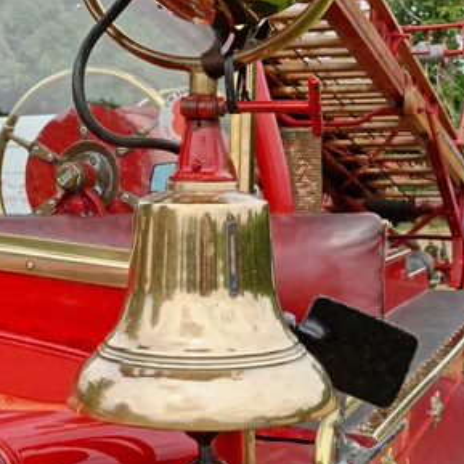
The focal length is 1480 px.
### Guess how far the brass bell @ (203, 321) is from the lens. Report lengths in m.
1.542

